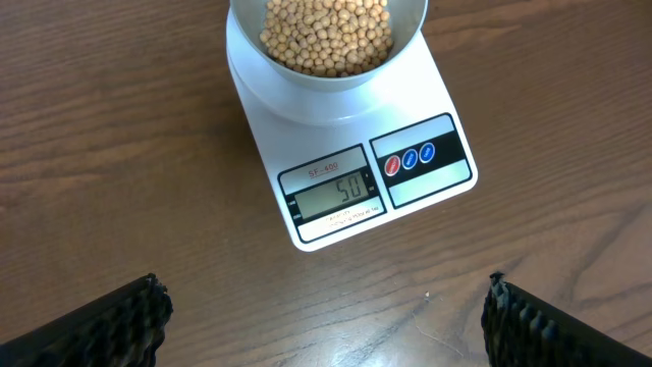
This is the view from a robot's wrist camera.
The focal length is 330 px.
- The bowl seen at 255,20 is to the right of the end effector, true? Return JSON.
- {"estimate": false}
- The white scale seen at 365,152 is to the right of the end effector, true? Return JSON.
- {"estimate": true}
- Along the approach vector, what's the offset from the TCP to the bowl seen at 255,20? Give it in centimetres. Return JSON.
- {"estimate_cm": 17.4}
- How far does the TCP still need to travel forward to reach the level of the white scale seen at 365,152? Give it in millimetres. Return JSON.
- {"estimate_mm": 167}
